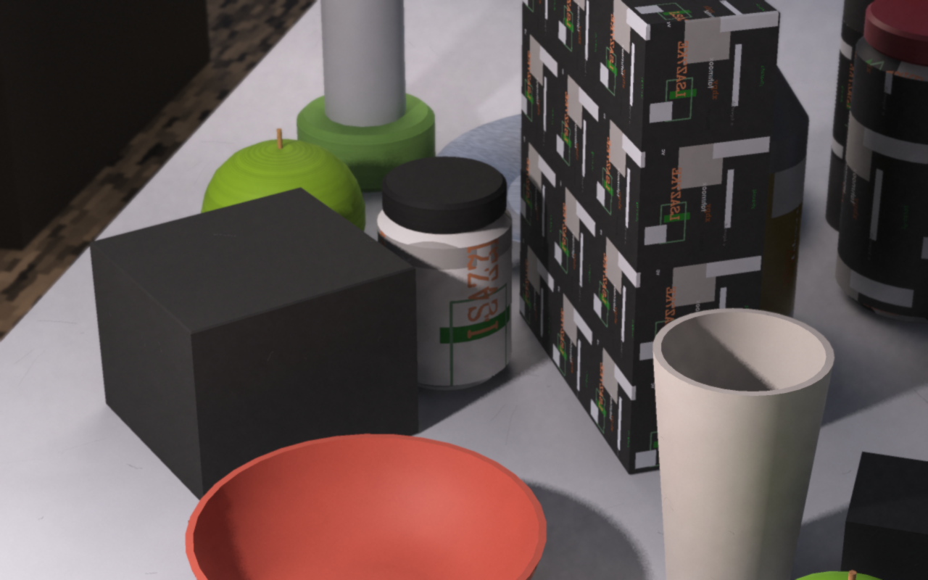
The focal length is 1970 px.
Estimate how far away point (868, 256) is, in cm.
96.8
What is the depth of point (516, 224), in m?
1.055
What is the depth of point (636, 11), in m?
0.773
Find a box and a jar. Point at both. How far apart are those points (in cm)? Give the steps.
Box: at (254, 333), depth ~ 81.2 cm
Jar: at (454, 264), depth ~ 88.3 cm
Offset across the image ~ 8.7 cm
Depth offset = 88.3 - 81.2 = 7.1 cm
Straight-line distance = sqrt(offset across the image**2 + depth offset**2) = sqrt(8.7**2 + 7.1**2) = 11.2 cm
